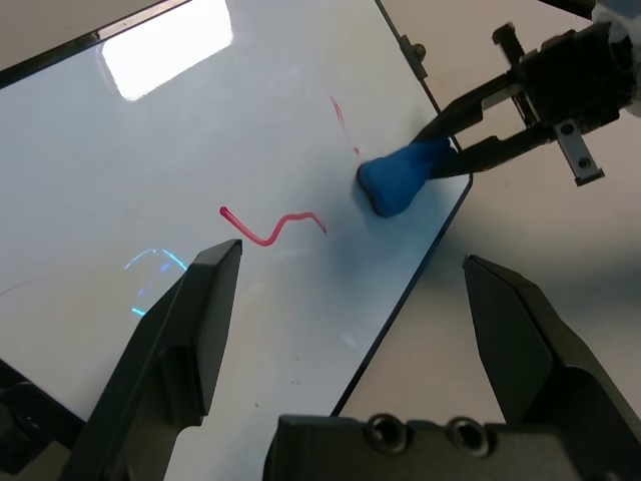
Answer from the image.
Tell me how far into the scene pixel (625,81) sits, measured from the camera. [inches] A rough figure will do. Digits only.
8
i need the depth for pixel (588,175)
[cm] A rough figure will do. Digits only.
21
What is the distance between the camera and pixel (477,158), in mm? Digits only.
251
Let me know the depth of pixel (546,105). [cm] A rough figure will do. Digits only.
22
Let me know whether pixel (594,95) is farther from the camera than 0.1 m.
yes
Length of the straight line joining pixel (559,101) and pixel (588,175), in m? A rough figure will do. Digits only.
0.04
